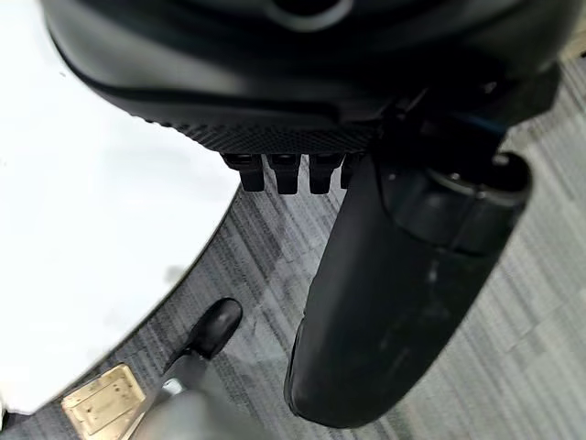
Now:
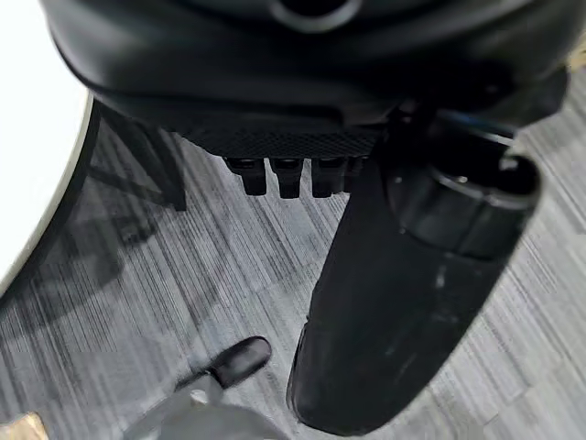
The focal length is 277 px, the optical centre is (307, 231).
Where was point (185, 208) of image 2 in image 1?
hidden
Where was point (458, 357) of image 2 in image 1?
[482, 301]
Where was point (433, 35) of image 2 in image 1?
on the gripper
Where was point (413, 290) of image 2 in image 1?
on the gripper
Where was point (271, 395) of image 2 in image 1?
hidden
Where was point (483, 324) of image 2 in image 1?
[501, 274]
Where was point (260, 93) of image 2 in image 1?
on the gripper
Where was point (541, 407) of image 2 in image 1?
[546, 339]
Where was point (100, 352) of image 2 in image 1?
[182, 304]
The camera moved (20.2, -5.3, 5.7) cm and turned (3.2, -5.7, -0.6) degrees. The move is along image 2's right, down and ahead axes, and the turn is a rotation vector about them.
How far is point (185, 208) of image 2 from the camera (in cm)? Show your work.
In image 1: hidden, so can't triangulate
Depth ≈ 63.5 cm
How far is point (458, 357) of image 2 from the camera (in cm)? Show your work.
In image 1: (482, 301)
Lens distortion: small
Without the rotation = (482, 301) rotated by (-3.2, 5.7, 0.6) degrees = (526, 326)
Shift in x = 526 − 458 = 68 px
Pixels from centre = 526 − 307 = 219 px
Depth = (focal length × move right − pixels from centre × move ahead) ÷ shift = (277 × 20.2 − 219 × 5.7) ÷ 68 = (5595.4 − 1248.3) ÷ 68 = 4347.1 ÷ 68 = 63.9 cm
